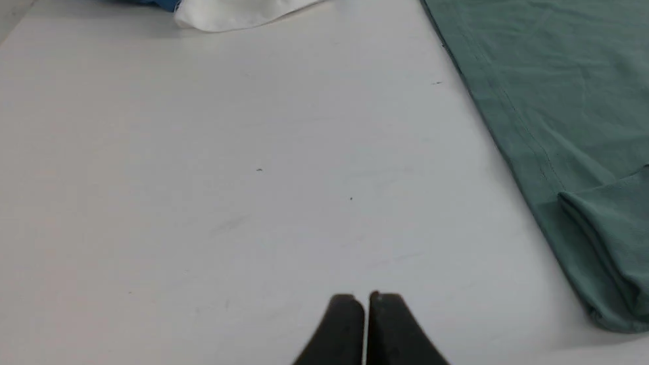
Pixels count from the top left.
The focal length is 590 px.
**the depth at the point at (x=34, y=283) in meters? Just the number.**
0.325

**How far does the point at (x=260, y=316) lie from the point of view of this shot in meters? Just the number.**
0.284

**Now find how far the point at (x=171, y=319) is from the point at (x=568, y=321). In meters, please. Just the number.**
0.184

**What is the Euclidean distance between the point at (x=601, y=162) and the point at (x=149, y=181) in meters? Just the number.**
0.271

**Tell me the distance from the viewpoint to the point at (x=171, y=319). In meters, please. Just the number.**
0.291

